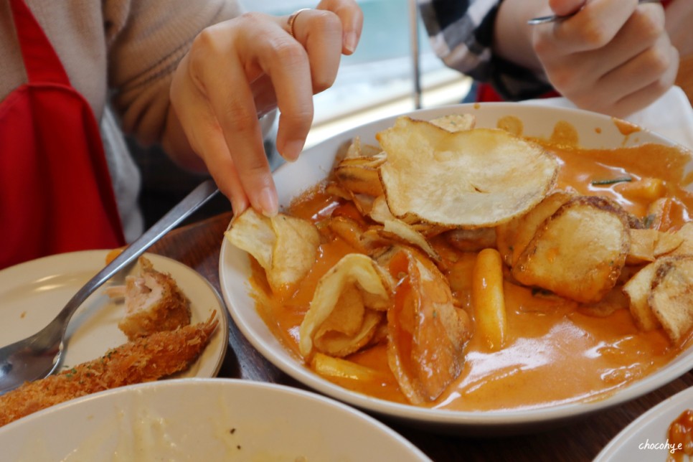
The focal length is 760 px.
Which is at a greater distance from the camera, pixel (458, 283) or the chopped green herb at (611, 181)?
The chopped green herb at (611, 181)
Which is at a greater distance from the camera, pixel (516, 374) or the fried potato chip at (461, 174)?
The fried potato chip at (461, 174)
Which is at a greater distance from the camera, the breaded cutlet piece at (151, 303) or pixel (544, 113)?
Pixel (544, 113)
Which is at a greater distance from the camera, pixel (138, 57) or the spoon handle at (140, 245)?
Pixel (138, 57)
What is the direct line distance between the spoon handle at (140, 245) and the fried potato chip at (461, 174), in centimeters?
About 16.0 centimeters
